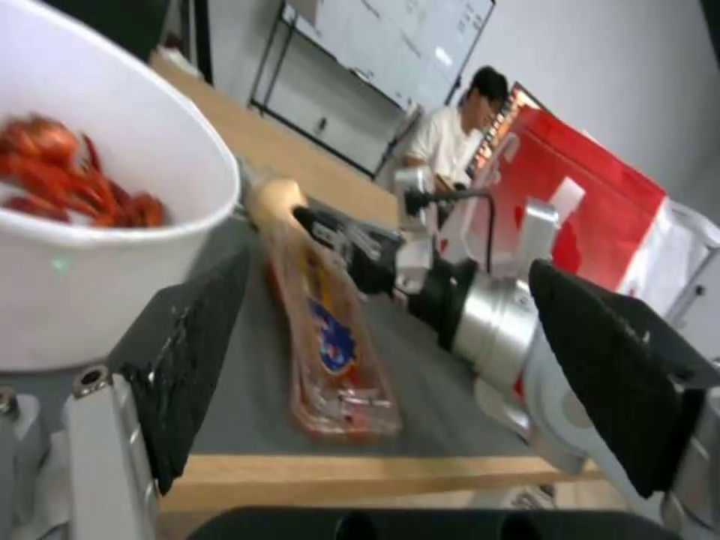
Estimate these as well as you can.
the spot at (403, 400) compared to the spot at (631, 63), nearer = The spot at (403, 400)
more distant of the spot at (211, 195) / the spot at (350, 335) = The spot at (350, 335)
distance camera to the spot at (144, 149) = 32.2 cm
the spot at (85, 331) z distance from camera = 21.5 cm
viewer distance to the spot at (301, 474) = 26.2 cm
